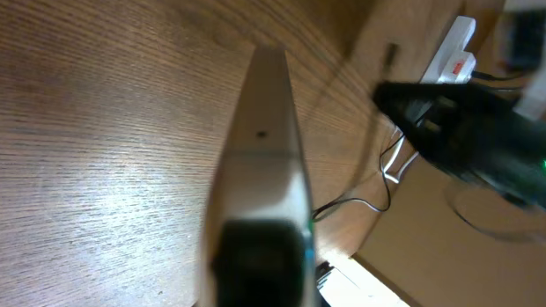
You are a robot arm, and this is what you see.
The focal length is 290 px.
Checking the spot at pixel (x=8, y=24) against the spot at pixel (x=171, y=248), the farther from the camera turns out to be the spot at pixel (x=171, y=248).
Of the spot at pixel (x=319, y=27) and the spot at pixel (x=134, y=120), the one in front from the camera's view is the spot at pixel (x=134, y=120).
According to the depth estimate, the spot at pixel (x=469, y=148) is 196 mm from the camera.
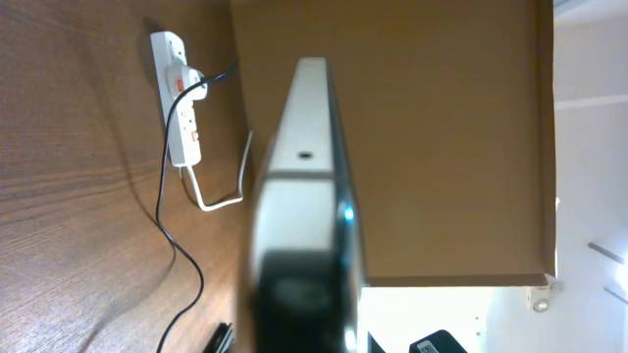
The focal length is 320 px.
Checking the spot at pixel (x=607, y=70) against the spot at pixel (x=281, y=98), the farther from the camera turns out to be the spot at pixel (x=607, y=70).
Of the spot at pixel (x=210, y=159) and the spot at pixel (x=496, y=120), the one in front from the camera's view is the spot at pixel (x=210, y=159).
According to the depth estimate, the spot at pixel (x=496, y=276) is 849 mm from the camera.
